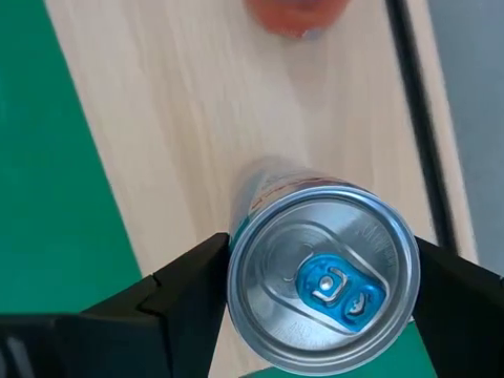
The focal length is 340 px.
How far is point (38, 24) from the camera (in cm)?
23.3
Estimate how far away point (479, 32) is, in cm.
102.3
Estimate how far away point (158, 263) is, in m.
0.213
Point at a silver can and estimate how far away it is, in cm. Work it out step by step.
Location: (323, 282)
Edges: (231, 249), (413, 306)
Size in the image = sqrt((413 - 231)^2 + (306 - 249)^2) = 191 px
Actual size ≈ 5.0 cm
Depth = focal length * actual size / size in the image = 340 * 5.0 / 191 = 8.9 cm
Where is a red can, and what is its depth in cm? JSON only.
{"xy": [295, 19], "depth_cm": 16.8}
